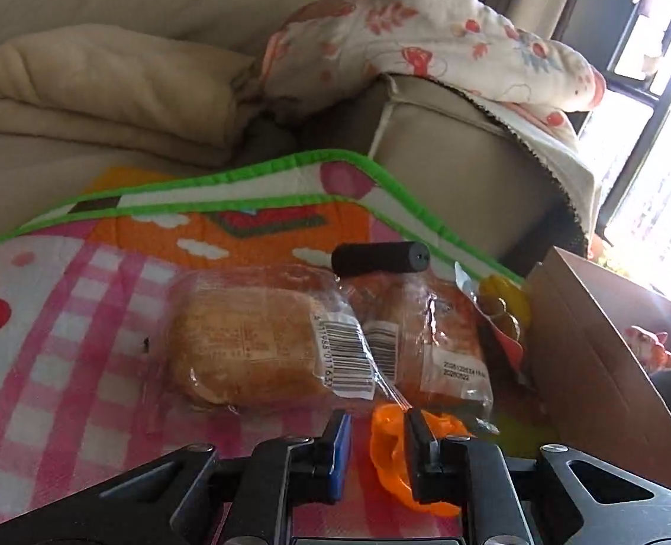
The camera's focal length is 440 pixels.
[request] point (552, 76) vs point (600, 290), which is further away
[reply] point (552, 76)
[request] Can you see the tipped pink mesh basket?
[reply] No
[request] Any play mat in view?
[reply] Yes
